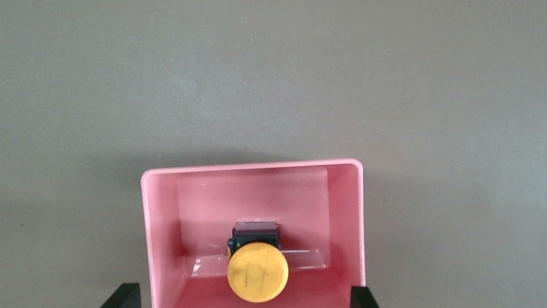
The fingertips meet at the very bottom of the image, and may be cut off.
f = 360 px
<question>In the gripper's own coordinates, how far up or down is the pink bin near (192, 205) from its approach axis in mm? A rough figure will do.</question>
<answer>10 up</answer>
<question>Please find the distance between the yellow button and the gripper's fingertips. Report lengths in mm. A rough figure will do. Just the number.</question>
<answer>59</answer>
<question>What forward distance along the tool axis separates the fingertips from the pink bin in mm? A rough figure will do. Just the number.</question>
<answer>138</answer>
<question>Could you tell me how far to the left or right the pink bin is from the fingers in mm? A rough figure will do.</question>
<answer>54 to the left</answer>
